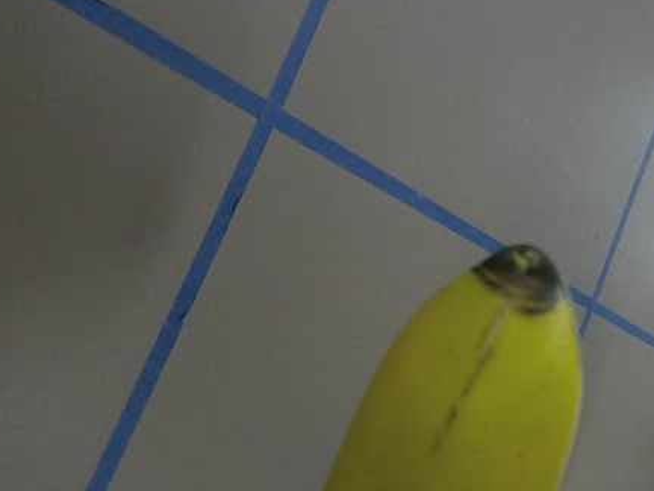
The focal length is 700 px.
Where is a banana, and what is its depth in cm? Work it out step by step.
Location: (459, 440)
Opposite edges: (375, 378), (572, 448)
Size in pixels = sqrt((572 - 375)^2 + (448 - 378)^2) = 209 px
Physical size: about 3.9 cm
Depth = focal length * physical size / size in pixels = 700 * 3.9 / 209 = 13.1 cm
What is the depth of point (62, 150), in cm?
27.2
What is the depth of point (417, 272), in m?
0.44
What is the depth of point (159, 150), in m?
0.30
